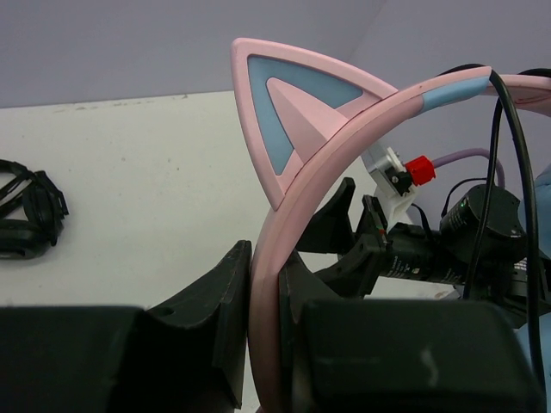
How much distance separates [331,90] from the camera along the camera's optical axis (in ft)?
0.34

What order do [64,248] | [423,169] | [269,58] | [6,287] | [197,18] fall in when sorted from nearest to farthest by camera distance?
[269,58] → [423,169] → [6,287] → [64,248] → [197,18]

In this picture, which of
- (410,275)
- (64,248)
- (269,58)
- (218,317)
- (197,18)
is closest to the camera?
(218,317)

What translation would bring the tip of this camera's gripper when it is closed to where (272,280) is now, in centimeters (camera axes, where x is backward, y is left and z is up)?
(4.4, -0.4, -0.5)

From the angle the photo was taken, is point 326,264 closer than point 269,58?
No

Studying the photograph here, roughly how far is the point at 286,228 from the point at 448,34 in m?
0.86

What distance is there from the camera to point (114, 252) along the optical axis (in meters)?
0.59

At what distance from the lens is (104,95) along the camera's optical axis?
729mm

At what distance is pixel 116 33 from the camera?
627mm

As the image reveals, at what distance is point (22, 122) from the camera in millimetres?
642

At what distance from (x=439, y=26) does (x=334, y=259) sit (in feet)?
1.94

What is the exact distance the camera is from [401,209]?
31.2cm

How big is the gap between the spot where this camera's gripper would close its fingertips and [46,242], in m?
0.51

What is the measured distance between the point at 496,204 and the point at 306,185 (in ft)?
0.85

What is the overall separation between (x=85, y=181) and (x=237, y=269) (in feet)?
2.08

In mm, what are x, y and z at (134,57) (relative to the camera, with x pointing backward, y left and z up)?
(-685, 294, 316)

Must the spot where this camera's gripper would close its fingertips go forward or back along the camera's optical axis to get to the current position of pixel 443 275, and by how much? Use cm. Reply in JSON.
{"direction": "forward", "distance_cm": 19.0}

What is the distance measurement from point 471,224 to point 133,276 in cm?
52.0

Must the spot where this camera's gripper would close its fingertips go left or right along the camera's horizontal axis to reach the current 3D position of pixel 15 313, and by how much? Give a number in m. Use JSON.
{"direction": "left", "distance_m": 0.021}

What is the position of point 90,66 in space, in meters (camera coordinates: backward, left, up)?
(-0.658, 0.370, 0.286)

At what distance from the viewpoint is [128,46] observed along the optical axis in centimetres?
65.7

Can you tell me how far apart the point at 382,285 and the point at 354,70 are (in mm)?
724

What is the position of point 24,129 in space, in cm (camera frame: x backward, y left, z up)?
(-63.7, 48.5, 15.6)

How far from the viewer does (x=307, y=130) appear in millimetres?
103

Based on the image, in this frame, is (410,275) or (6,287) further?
(6,287)

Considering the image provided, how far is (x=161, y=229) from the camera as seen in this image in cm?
63.9
